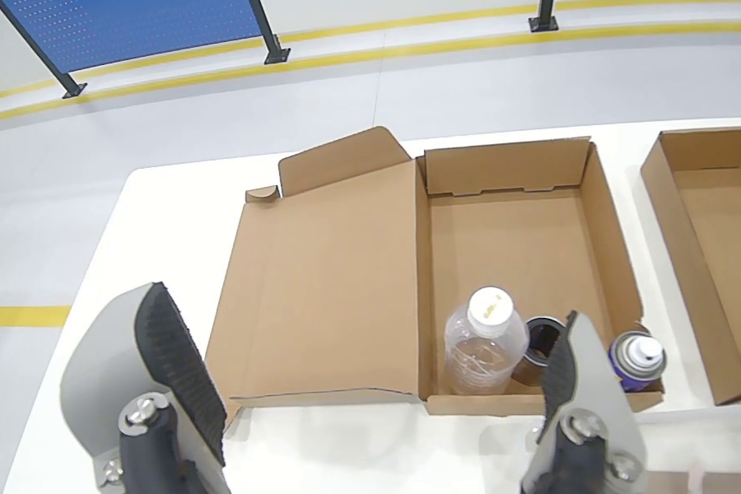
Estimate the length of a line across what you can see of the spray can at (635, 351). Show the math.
True size: about 4.7 cm
Edges: (626, 332), (651, 385)
Size in pixels = sqrt((651 - 626)^2 + (385 - 332)^2) = 59 px
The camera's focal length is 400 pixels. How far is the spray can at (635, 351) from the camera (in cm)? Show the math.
Depth = focal length * true size / size in pixels = 400 * 4.7 / 59 = 31.9 cm
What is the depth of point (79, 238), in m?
1.764
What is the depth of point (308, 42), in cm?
227.2
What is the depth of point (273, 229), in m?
0.553
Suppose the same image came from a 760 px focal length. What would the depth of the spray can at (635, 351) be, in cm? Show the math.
Depth = focal length * true size / size in pixels = 760 * 4.7 / 59 = 60.5 cm
